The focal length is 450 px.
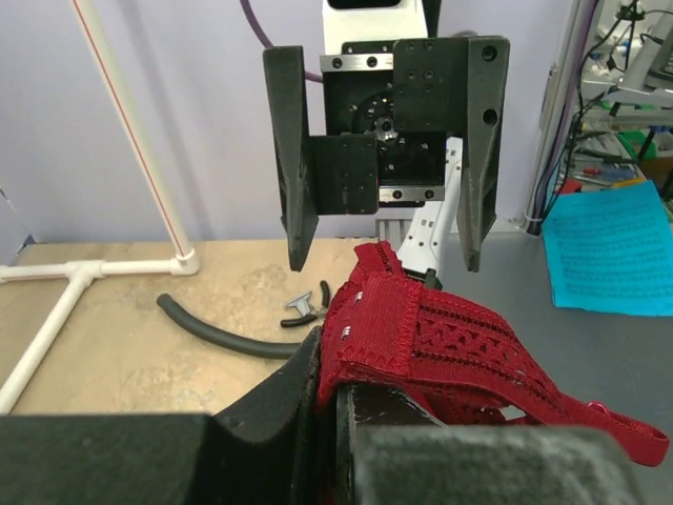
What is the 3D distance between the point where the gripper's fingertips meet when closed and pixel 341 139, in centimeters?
15.0

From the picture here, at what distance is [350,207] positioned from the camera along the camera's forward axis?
11.16 inches

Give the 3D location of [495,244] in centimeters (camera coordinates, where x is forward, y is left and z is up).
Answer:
(83.8, -30.2, 1.5)

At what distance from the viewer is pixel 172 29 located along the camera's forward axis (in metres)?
0.694

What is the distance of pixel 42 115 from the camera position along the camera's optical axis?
2.630 ft

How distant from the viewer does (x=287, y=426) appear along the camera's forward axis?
0.236 feet

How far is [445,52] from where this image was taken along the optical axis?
24.0cm

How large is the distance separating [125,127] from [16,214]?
47.5 centimetres

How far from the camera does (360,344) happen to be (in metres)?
0.091

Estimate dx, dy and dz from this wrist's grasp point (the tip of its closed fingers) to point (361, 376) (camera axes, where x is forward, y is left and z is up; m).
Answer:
(-0.058, -0.004, 0.002)

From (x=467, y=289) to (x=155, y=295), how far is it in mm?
544

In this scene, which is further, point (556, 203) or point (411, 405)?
point (556, 203)

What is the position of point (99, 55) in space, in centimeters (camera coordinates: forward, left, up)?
(57.3, 29.2, 24.4)

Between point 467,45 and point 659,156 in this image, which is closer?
point 467,45

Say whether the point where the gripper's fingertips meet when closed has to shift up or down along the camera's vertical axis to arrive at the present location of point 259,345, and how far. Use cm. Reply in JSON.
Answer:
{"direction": "down", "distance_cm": 11.4}

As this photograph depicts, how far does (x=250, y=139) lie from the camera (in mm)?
805

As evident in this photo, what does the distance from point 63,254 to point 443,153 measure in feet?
2.924

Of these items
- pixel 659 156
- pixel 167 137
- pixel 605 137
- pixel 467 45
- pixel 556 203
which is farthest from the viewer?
pixel 659 156

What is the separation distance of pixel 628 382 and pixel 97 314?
32.98 inches

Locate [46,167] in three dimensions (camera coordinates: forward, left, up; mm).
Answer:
(871, 541, 158)

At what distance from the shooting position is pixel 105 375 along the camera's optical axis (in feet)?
2.263

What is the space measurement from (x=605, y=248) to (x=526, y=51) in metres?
0.372

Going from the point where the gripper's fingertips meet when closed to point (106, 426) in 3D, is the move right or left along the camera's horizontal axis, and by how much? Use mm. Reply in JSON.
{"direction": "left", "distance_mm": 18}

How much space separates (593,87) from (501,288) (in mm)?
355

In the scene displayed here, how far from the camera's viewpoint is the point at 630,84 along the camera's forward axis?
1.754 feet

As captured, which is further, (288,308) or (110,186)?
(110,186)

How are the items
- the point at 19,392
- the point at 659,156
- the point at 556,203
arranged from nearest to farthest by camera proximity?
the point at 19,392 < the point at 556,203 < the point at 659,156
